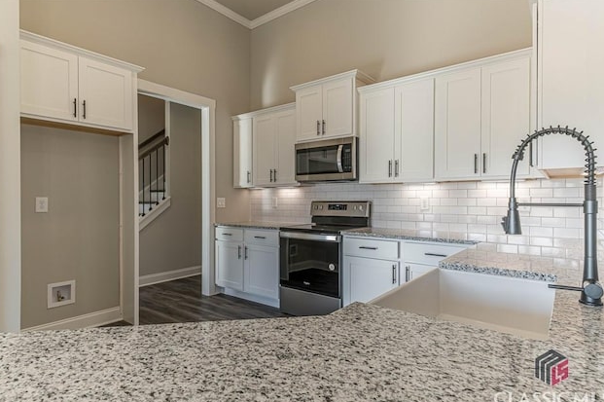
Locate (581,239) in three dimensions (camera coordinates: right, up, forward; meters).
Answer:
(2.12, -0.29, 2.61)

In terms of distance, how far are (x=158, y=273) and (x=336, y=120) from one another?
340cm

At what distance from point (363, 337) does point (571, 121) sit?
1.58 meters

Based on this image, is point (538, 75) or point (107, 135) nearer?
point (538, 75)

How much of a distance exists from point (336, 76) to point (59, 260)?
315cm

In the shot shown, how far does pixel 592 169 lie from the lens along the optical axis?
1015mm

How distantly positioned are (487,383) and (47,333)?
0.89 metres

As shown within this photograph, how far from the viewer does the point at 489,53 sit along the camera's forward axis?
3121mm

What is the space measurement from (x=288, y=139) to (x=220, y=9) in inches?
78.8

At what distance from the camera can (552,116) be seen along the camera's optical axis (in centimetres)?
166

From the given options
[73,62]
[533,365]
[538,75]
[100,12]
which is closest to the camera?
[533,365]

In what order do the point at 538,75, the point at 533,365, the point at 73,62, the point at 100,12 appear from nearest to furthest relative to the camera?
the point at 533,365 < the point at 538,75 < the point at 73,62 < the point at 100,12

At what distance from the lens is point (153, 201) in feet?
18.8

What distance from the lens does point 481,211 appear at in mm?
3085

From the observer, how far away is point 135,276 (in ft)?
11.1

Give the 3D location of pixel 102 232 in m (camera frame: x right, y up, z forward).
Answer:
(-1.95, -0.30, 3.39)

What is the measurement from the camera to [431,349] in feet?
2.19

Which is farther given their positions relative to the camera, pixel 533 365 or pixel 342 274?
pixel 342 274

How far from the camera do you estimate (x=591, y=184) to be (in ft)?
3.33

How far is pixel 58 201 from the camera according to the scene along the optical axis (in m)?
3.10

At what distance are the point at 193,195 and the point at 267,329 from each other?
16.8ft

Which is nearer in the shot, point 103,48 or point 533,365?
point 533,365

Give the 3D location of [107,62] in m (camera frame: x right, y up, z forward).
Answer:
(-1.72, 1.22, 3.07)
